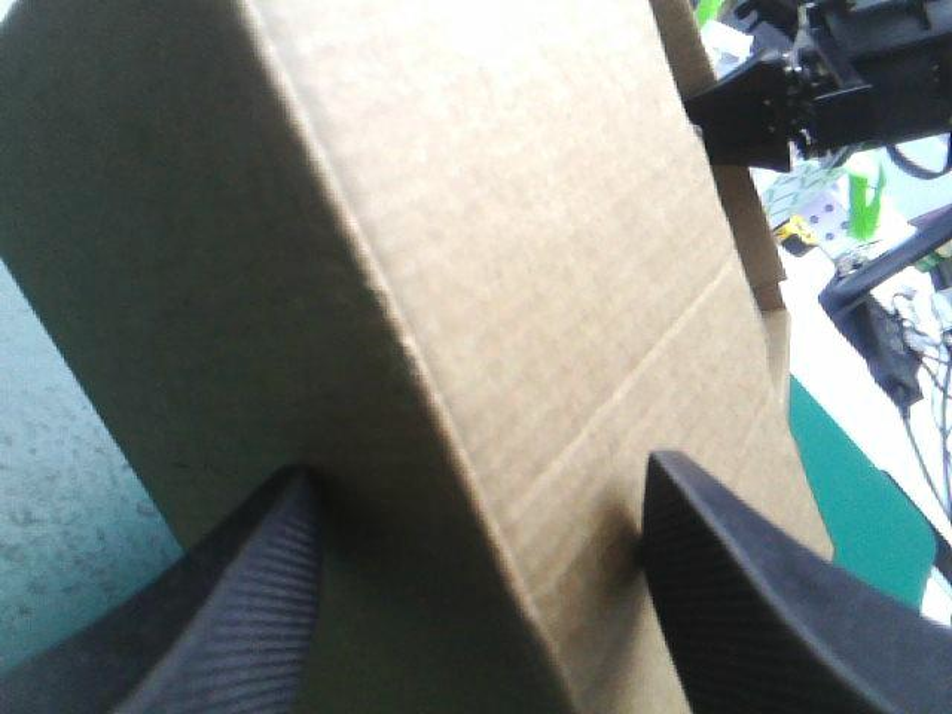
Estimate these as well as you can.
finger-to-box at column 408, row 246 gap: 4.7 centimeters
